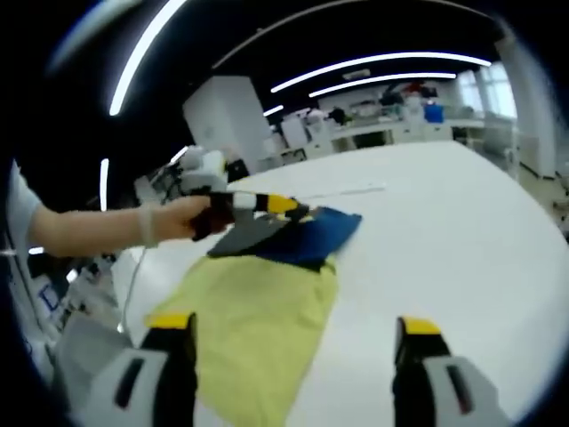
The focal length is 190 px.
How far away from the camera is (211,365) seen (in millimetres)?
172

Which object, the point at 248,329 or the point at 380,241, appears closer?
the point at 248,329

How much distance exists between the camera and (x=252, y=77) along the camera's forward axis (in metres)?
2.962

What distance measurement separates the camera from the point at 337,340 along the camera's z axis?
166 mm

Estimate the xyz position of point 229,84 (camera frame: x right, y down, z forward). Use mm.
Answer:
(-1084, -2463, 2354)

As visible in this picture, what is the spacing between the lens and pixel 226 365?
0.169 metres

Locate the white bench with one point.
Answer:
(462, 205)

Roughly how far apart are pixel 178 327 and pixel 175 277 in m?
0.419

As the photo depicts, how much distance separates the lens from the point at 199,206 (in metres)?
0.238

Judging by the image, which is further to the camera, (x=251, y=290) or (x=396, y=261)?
(x=251, y=290)

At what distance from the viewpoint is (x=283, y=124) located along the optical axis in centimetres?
232.5

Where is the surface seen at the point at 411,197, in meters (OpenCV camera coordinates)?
(0.261, -0.070, 0.350)

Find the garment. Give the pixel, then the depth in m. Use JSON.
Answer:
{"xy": [259, 321], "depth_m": 0.219}

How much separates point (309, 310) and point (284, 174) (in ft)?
2.713

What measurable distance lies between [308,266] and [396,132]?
89.84 inches

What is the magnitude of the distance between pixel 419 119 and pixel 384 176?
2.096 m

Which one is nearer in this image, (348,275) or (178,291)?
(348,275)

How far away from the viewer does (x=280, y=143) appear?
266.8 centimetres

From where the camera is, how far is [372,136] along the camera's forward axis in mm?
2796
